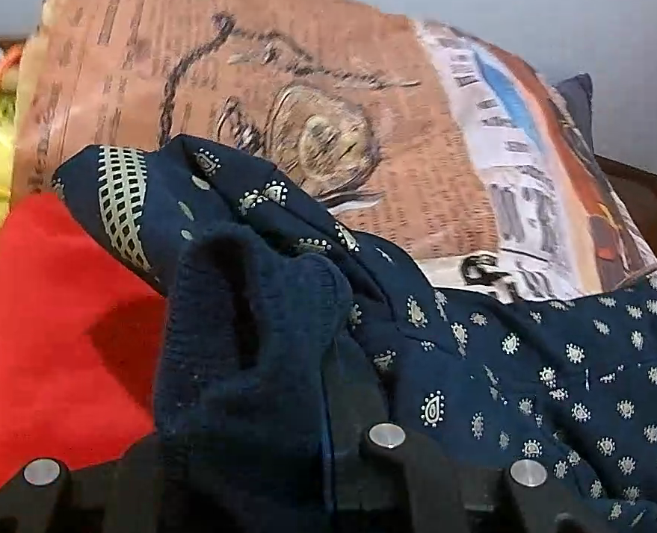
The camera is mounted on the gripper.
Between the surface at column 597, row 67 and the plush red cover at column 60, row 333, the one lying at greater depth is the surface at column 597, row 67.
In camera coordinates, the surface at column 413, row 108 has a depth of 46 cm.
The surface at column 293, row 530 is at a depth of 8 cm.
Weighing the surface at column 307, row 113 against the surface at column 380, row 66 for camera distance, the nearer is the surface at column 307, row 113.
From where the picture was taken, the surface at column 534, row 266 is about 37 cm away.
